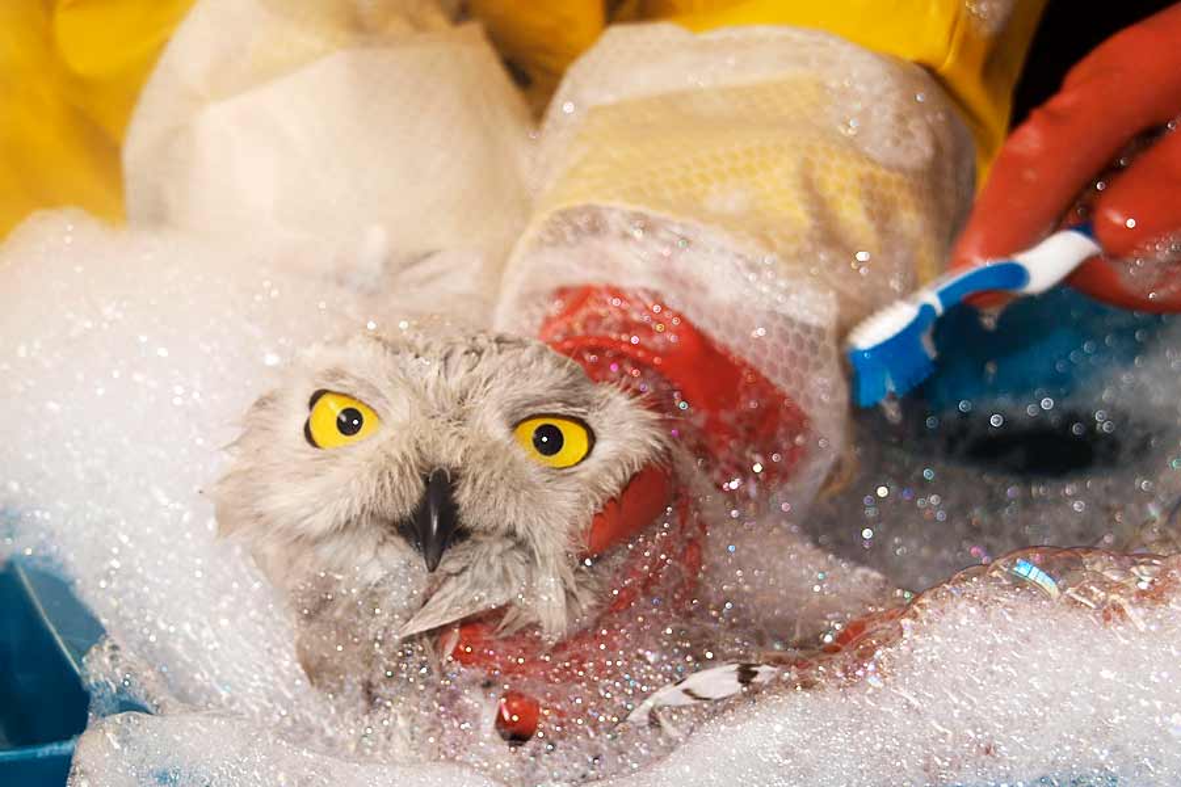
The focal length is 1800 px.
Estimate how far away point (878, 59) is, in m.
0.622
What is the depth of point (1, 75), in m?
0.679
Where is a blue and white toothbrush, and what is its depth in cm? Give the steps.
Position in the image: (913, 316)
Opposite edges: (853, 371), (1089, 227)
Size in pixels = √((1089 - 853)² + (371 - 227)²) = 276 px
Real size ≈ 9.0 cm
Distance = focal length · real size / size in pixels = 1800 · 9.0 / 276 = 58.7 cm
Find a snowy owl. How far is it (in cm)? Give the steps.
Position in the image: (440, 475)
Opposite edges: (231, 471), (664, 463)
Size in pixels = √((664 - 231)² + (471 - 463)²) = 433 px
Real size ≈ 11.1 cm
Distance = focal length · real size / size in pixels = 1800 · 11.1 / 433 = 46.1 cm
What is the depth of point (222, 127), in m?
0.647
